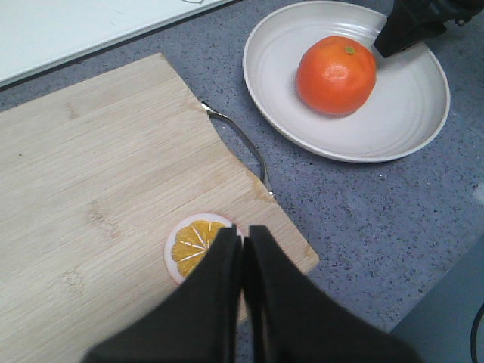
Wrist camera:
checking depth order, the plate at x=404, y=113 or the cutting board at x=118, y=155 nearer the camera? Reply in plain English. Of the plate at x=404, y=113 and the cutting board at x=118, y=155, the one in front from the camera's view is the cutting board.
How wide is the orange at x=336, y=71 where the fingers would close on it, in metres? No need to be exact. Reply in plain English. For the orange at x=336, y=71, the width is 0.07 m.
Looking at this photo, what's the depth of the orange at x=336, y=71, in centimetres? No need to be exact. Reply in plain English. From the viewpoint of this photo, the orange at x=336, y=71 is 32 cm away.
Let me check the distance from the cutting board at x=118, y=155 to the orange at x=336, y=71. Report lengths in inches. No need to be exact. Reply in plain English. Measured in 3D, the distance from the cutting board at x=118, y=155 to the orange at x=336, y=71 is 8 in.
